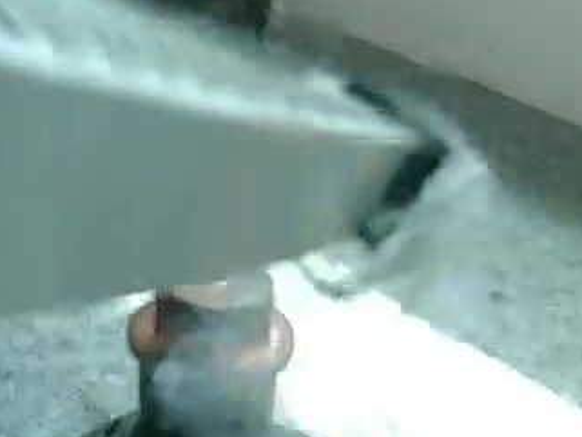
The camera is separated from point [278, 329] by 4.0 inches.
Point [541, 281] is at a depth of 13.0 inches.
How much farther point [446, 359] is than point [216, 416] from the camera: 7.2 inches.
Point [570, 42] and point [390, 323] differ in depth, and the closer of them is point [390, 323].
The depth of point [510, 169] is 15.8 inches.
